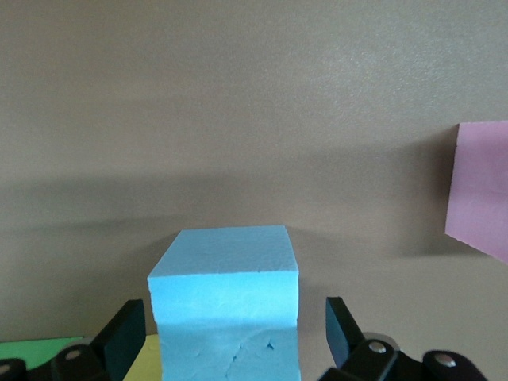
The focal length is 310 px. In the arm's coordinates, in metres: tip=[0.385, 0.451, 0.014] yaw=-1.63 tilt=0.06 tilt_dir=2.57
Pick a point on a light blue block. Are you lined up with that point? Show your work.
Light blue block: at (226, 305)
Where the gripper would land: (235, 303)
Gap right in the image ≈ 0.001 m
Gap up in the image ≈ 0.024 m
Image right, in the arm's axes = (cos(yaw), sin(yaw)) = (cos(-1.63), sin(-1.63)) = (-0.059, -0.998)
Image up, in the arm's axes = (-sin(yaw), cos(yaw)) = (0.998, -0.059)
Move = gap right × image right + gap up × image up = 0.001 × (-0.059, -0.998) + 0.024 × (0.998, -0.059) = (0.024, -0.002) m
Goal = tip + move = (0.385, 0.451) + (0.024, -0.002) = (0.409, 0.449) m
Length of the move = √(0.024² + (-0.002)²) = 0.024 m
Lined up (within 0.02 m)? 0.024 ≥ 0.02, so no
